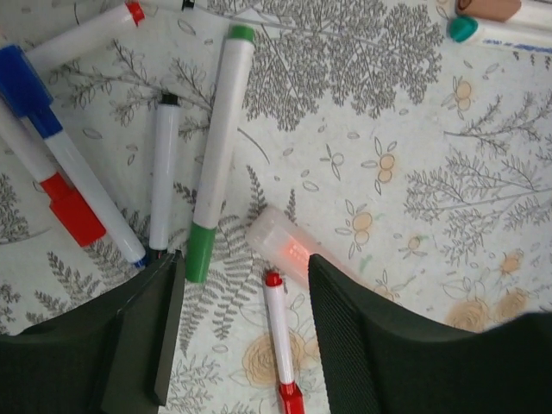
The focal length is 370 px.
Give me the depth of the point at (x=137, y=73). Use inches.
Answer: 6.2 inches
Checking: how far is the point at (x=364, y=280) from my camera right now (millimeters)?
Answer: 232 millimeters
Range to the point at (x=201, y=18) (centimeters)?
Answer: 16.2 centimeters
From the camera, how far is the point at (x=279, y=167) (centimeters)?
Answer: 19.4 centimeters
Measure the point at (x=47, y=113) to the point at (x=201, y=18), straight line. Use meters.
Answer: 0.077 meters
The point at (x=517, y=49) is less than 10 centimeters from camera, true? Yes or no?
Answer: no
